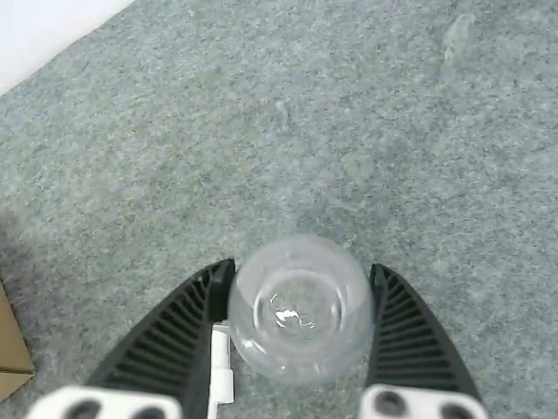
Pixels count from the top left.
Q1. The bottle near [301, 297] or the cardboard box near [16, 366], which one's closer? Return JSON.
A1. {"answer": "bottle"}

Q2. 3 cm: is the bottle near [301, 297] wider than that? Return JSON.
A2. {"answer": true}

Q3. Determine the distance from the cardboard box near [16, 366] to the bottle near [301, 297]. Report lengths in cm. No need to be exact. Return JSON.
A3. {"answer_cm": 23}

